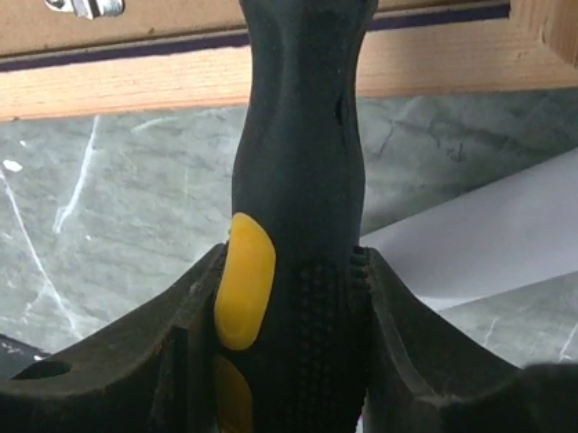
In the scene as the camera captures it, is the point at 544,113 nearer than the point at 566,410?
No

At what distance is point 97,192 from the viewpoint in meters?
0.216

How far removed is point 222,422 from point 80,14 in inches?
4.13

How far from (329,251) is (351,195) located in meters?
0.011

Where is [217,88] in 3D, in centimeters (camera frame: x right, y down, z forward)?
(-1.7, -3.0, 13.9)

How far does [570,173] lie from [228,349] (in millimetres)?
77

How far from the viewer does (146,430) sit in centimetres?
7.6

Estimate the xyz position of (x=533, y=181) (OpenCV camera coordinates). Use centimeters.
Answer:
(5.3, -0.8, 12.7)

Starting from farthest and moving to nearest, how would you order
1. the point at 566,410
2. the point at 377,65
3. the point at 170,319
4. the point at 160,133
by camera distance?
1. the point at 160,133
2. the point at 377,65
3. the point at 170,319
4. the point at 566,410

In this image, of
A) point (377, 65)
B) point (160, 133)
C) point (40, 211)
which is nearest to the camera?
point (377, 65)

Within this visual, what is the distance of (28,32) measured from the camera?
0.535ft

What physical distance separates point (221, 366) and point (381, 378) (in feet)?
0.114

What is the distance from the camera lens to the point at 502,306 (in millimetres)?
183

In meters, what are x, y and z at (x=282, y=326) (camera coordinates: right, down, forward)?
(-0.001, 0.019, 0.107)

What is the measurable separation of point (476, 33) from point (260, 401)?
0.259ft

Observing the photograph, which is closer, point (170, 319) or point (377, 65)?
point (170, 319)

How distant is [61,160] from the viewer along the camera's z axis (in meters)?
0.211

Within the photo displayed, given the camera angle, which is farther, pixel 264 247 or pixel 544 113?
pixel 544 113

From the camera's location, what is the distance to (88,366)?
77mm

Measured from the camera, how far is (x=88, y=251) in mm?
244

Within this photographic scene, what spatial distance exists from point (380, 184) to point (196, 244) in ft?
0.257

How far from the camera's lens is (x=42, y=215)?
238 millimetres

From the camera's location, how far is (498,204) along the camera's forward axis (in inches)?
5.19
